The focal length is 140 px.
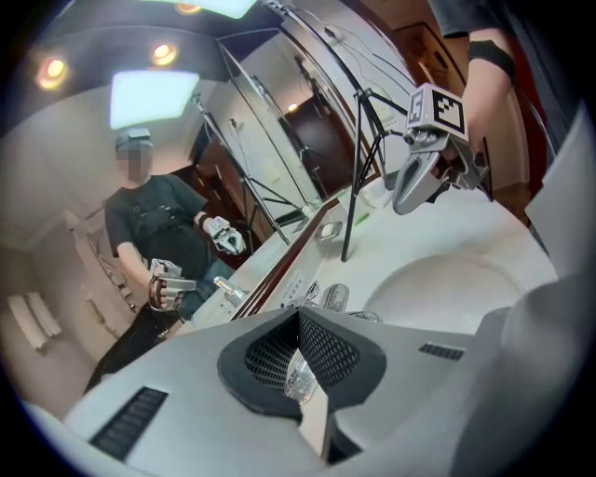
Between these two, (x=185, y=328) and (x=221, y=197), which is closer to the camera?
(x=185, y=328)

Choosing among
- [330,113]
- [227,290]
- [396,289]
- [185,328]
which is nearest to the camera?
[396,289]

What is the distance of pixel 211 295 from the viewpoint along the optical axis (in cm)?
69.2

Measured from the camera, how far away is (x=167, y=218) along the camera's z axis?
571 mm

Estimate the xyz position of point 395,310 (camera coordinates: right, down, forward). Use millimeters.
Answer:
(192, 143, 220)

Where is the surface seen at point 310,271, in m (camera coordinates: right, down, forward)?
(0.043, 0.103, 0.403)

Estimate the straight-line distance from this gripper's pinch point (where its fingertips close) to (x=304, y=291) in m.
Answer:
0.274

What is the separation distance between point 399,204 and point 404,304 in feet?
0.637

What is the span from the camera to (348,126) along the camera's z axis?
60.7 cm

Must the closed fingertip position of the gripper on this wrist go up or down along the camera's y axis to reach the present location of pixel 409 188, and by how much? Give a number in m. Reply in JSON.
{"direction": "up", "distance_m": 0.122}

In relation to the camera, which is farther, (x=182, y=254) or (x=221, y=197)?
(x=221, y=197)

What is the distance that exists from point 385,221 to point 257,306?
0.503 metres

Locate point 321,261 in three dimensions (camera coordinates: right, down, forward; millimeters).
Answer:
(86, 82, 457)

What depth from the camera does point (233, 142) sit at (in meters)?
0.860

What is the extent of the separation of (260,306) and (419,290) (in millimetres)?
322

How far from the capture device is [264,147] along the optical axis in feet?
2.710

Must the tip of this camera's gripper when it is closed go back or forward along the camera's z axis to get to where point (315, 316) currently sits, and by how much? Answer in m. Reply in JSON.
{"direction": "back", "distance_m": 0.021}

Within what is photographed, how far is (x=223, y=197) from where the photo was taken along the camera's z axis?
1545 millimetres

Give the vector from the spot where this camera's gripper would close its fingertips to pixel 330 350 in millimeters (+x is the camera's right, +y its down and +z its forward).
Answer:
(11, 12, -44)

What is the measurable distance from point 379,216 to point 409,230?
0.169 metres

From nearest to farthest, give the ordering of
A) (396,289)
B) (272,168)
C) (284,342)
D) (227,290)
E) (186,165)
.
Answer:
1. (284,342)
2. (396,289)
3. (227,290)
4. (272,168)
5. (186,165)

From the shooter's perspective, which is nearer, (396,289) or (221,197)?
(396,289)

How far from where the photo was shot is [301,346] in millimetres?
94

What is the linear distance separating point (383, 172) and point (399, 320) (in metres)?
0.617

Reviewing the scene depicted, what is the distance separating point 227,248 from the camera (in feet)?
1.797

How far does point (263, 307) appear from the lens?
0.848 ft

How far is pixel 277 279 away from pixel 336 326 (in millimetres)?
245
